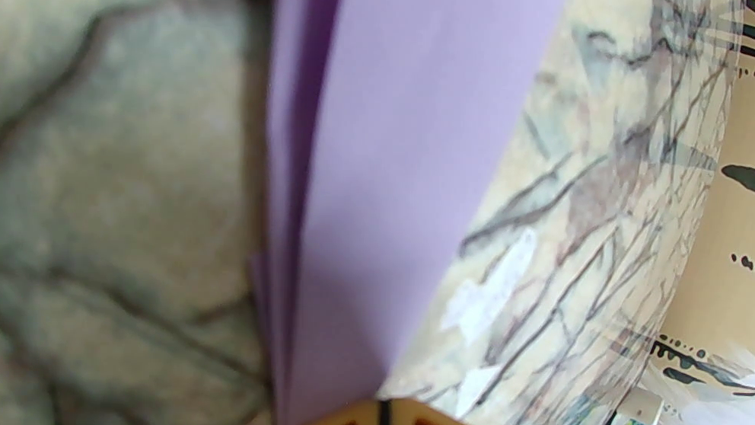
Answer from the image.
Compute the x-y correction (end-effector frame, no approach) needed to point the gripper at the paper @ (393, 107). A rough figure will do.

1 cm right; 6 cm up

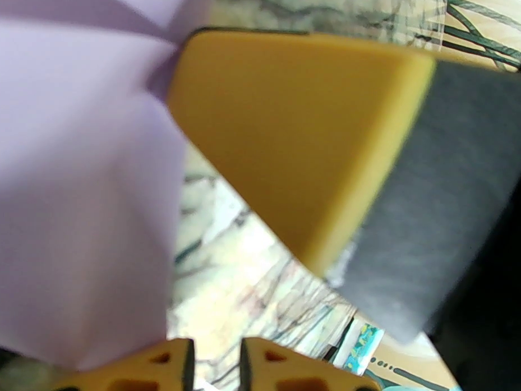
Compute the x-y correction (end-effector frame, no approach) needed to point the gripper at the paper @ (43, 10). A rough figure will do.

2 cm left; 8 cm up

